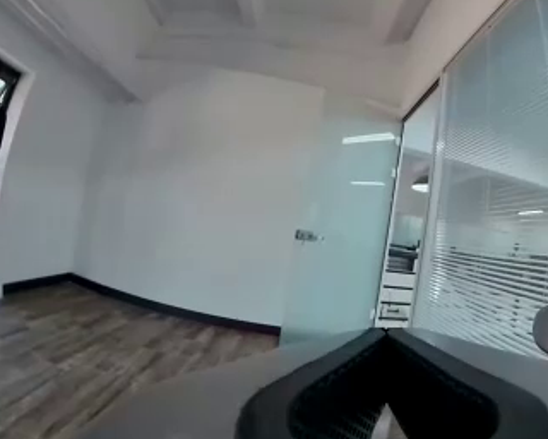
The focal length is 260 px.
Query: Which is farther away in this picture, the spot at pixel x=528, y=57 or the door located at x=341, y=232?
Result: door located at x=341, y=232
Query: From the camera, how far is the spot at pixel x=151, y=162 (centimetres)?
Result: 268.8
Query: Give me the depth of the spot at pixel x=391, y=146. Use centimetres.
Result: 225.7
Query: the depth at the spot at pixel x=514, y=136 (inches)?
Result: 26.7
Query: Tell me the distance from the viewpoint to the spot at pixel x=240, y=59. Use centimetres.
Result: 262.4
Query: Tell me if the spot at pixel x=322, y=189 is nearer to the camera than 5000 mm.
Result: yes
